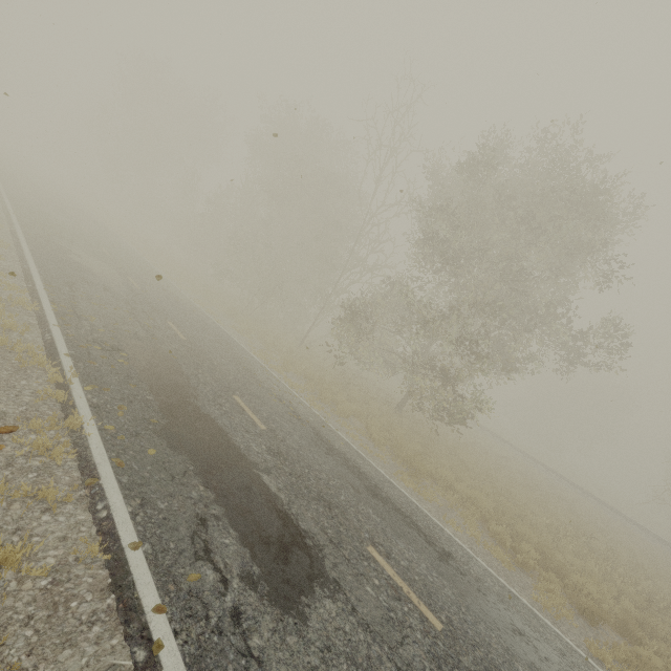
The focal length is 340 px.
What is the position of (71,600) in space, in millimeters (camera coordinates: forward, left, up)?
(3184, 2502, -2512)

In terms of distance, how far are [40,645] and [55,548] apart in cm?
93

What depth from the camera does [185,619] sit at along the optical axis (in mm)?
3398

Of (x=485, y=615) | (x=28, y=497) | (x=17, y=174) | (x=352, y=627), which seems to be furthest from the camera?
(x=17, y=174)

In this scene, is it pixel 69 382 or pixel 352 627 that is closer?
pixel 352 627

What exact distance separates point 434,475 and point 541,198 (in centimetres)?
1178

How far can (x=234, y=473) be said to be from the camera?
5902 millimetres

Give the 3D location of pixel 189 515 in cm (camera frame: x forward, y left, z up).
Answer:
(459, 200, -246)

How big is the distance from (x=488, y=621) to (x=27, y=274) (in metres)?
14.0

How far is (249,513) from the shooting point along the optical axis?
5184mm

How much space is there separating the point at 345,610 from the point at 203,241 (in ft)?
104

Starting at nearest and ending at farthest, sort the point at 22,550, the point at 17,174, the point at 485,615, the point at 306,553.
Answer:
the point at 22,550 < the point at 306,553 < the point at 485,615 < the point at 17,174

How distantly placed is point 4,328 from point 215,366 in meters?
4.81

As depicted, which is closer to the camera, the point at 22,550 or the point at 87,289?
the point at 22,550

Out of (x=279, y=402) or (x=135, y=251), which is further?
(x=135, y=251)

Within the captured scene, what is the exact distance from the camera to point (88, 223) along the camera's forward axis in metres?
23.6

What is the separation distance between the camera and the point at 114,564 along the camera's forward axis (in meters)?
3.61

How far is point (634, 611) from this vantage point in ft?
31.7

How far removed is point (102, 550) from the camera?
3.71m

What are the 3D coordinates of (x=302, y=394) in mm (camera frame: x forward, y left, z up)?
(13492, 1328, -2382)

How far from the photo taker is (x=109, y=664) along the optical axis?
2883mm
